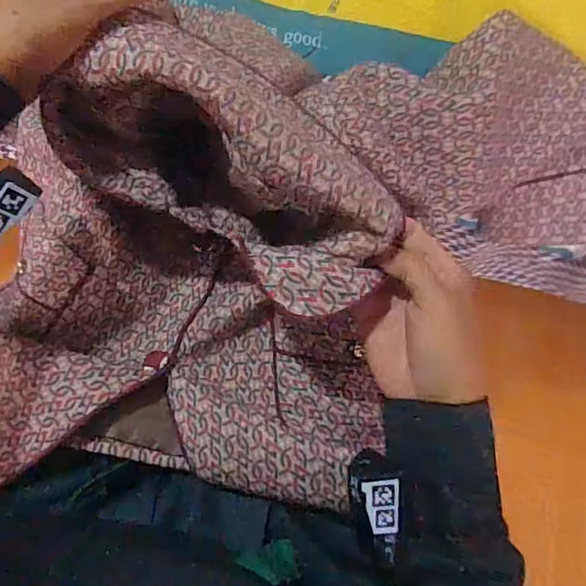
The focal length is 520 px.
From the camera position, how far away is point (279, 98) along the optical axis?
357 millimetres

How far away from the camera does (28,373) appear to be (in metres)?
0.40

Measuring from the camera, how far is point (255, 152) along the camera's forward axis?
32.2 cm

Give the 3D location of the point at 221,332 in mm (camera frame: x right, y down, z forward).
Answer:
(-65, 33, 459)

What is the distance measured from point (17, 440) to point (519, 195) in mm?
542

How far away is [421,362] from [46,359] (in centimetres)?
28.3

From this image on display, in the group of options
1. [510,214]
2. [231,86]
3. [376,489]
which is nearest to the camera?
[231,86]

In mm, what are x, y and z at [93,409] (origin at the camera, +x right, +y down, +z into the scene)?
(-158, 91, 403)

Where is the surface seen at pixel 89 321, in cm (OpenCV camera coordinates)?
(-17.7, 2.5, 43.4)

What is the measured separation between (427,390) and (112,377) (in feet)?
0.77

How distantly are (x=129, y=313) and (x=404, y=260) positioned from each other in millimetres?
237

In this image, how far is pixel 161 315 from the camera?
470 millimetres

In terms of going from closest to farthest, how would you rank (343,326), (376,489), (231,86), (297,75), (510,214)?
(231,86) < (376,489) < (297,75) < (343,326) < (510,214)

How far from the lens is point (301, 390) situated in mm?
479

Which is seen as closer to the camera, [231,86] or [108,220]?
[231,86]

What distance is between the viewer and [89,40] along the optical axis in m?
0.29

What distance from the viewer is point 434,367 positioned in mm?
372

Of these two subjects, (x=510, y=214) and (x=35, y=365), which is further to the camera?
(x=510, y=214)

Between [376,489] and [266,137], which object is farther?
[376,489]

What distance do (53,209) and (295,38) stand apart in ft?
0.97

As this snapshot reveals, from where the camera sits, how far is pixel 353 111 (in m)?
0.39

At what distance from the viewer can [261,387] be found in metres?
0.48

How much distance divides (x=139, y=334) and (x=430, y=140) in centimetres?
30.0
